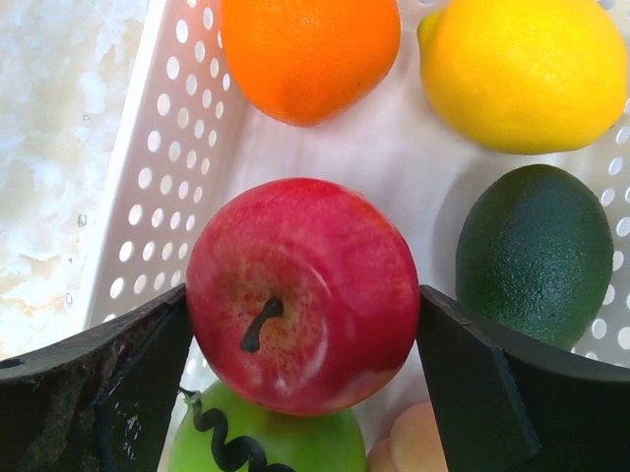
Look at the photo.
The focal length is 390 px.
From where this photo was taken, how far away is the lemon (centimeters)? Tell me briefly.
Somewhere near 14.2 cm.
From where this photo was taken, how far away is the white basket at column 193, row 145 (centimeters)? Tell me briefly.
Somewhere near 17.8 cm.
From where this photo was taken, how far away is the red apple at column 302, row 290 (centimeters)? Tell me briefly.
Somewhere near 10.5 cm.
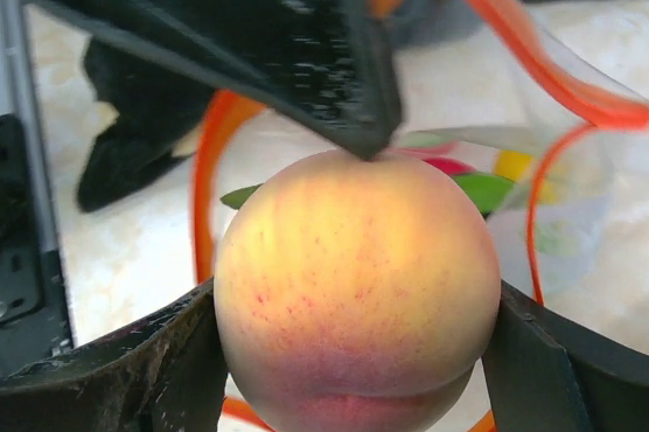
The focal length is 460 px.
From where this photo was taken, how far away is the pink-orange peach (centimeters)? Tell me briefly.
Somewhere near 9.6 cm.
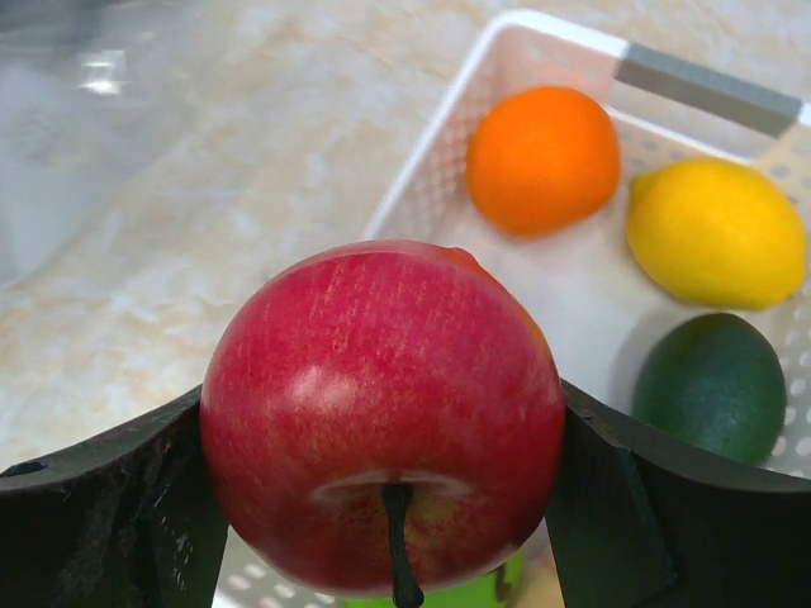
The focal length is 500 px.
From where this photo was taken, how far away is the white basket at column 601, row 313 (centimeters)? Tell me briefly.
Somewhere near 27.7 cm.
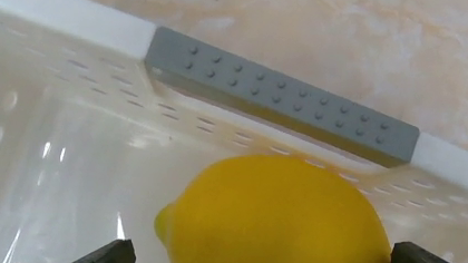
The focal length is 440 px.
From where this photo was taken, how far away is the lemon (centimeters)? Tell me briefly.
Somewhere near 13.3 cm.
